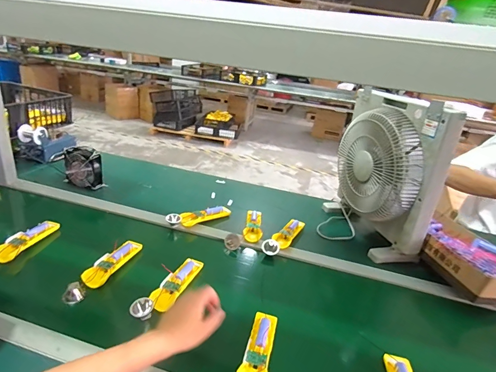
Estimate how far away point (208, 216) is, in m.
0.95
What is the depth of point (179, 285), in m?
0.69
